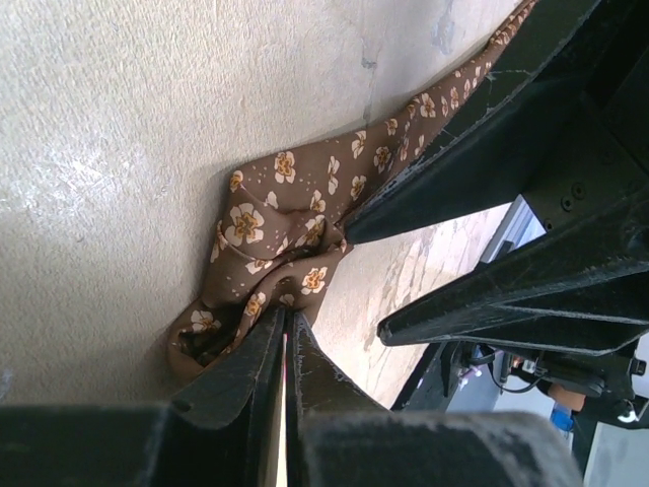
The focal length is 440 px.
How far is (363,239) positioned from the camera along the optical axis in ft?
0.55

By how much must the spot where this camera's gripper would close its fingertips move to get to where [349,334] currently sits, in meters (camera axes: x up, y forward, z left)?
(-0.023, 0.083, -0.026)

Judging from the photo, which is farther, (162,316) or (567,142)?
(567,142)

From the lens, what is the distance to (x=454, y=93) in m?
0.24

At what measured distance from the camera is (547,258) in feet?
0.39

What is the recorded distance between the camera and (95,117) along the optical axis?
0.09 metres

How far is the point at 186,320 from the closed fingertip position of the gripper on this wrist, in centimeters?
3.6

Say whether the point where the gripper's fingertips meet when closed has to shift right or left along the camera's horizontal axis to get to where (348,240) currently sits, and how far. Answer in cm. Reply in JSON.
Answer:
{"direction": "right", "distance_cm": 2.2}

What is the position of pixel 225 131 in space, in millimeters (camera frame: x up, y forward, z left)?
(31, 120, 27)

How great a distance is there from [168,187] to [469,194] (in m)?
0.11

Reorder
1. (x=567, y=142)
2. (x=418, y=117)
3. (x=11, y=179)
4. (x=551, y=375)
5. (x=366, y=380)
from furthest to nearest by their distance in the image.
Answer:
(x=551, y=375)
(x=366, y=380)
(x=418, y=117)
(x=567, y=142)
(x=11, y=179)

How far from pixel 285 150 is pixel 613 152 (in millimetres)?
104

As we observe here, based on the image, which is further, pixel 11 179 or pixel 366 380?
pixel 366 380

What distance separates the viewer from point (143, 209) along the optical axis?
0.10 m

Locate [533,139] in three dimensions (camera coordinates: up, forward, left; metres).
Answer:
(0.034, 0.147, -0.069)

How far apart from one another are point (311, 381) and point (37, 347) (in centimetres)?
6.0

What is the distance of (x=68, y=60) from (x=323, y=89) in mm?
89

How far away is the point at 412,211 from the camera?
16.1cm

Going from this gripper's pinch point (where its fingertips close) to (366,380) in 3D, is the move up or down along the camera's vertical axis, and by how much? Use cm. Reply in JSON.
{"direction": "down", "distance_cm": 6.1}

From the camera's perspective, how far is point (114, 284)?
0.339ft

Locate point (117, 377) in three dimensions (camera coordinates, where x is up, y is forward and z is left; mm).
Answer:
(-35, 112, 54)

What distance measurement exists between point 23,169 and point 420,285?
0.869 feet

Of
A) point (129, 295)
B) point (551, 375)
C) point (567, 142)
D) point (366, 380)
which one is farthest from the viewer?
point (551, 375)

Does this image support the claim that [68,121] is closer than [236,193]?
Yes

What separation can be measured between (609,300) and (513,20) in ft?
0.82

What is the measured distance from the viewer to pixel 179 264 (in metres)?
0.12

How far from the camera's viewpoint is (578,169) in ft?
0.50
